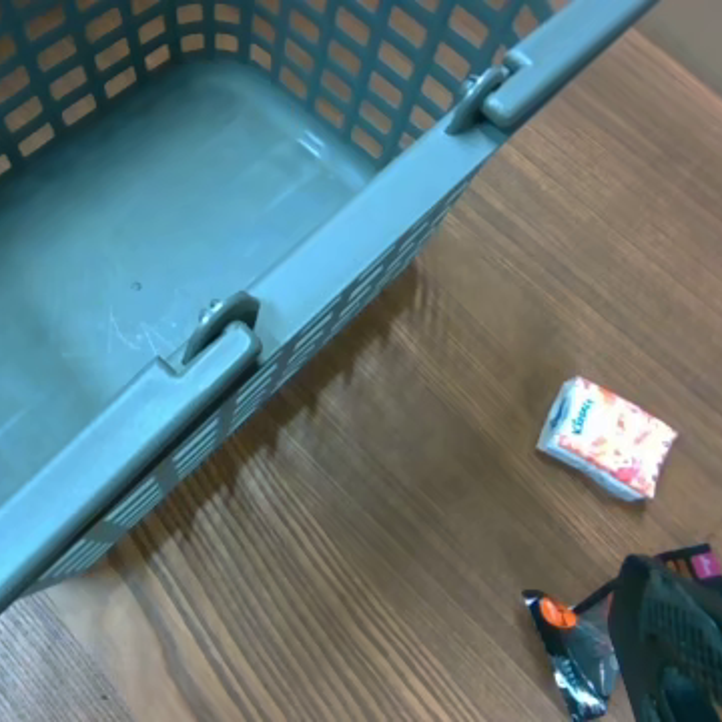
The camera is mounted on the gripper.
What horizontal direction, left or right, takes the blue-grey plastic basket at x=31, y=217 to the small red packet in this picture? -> right
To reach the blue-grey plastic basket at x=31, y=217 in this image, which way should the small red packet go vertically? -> up
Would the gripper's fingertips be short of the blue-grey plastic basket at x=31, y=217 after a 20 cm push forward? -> yep
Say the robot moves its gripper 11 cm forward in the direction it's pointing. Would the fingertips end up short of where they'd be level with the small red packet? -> yep
